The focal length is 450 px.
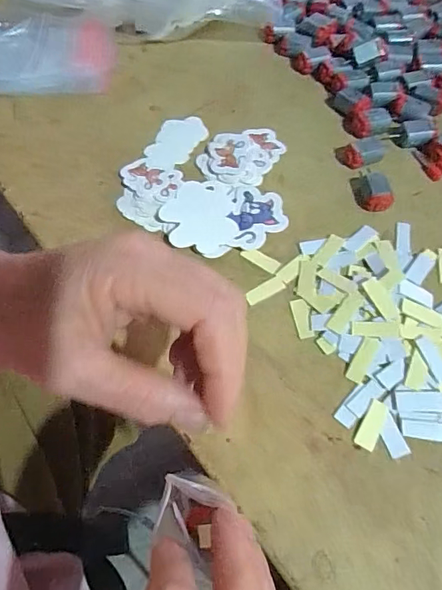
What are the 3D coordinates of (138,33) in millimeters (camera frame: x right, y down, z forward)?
(-79, -250, 434)

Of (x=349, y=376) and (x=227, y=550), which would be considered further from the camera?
(x=349, y=376)

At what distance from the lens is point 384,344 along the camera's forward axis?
277 mm

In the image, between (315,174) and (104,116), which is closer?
(315,174)

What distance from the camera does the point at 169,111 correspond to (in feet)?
1.298

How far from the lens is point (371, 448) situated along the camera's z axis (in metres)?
0.256

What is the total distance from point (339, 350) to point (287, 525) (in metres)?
0.105

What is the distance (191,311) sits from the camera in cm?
16.8

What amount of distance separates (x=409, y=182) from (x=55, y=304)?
0.933ft

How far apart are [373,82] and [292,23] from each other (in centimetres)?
10.7

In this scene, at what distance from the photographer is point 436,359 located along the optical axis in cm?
27.3

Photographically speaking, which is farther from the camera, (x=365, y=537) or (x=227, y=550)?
(x=365, y=537)

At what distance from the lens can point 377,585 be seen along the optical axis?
226 millimetres

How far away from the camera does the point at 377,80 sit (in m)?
0.387

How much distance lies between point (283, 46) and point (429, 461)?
37.5 centimetres

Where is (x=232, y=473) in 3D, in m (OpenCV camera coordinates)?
(0.006, 0.099, 0.252)

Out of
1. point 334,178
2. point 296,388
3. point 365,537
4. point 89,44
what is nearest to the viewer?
point 365,537

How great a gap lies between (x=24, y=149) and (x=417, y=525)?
384mm

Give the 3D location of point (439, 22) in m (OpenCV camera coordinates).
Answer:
(0.204, -0.254, 0.424)

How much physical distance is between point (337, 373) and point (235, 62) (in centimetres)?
31.1

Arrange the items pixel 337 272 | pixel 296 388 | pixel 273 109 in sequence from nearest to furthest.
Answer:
pixel 296 388 → pixel 337 272 → pixel 273 109

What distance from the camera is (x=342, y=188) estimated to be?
0.351m

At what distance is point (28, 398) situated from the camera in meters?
0.429
